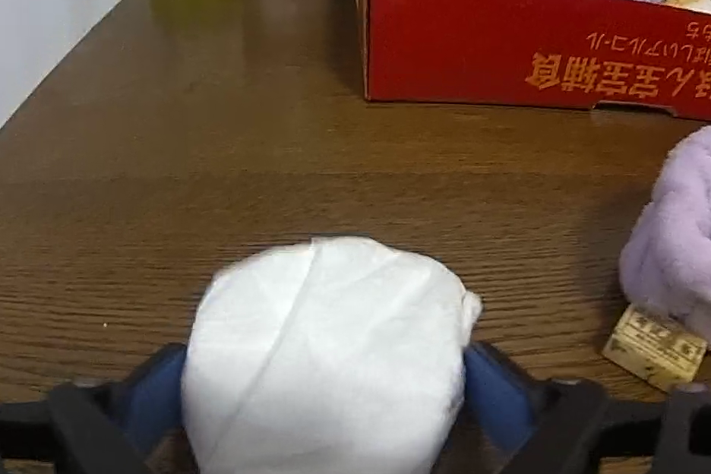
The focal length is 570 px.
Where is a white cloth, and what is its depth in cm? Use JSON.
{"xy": [322, 382], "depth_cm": 13.0}
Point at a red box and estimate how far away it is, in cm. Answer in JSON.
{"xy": [444, 36], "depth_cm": 27.3}
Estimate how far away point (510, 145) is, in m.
0.27
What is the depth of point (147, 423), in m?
0.11
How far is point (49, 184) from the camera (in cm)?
24.8
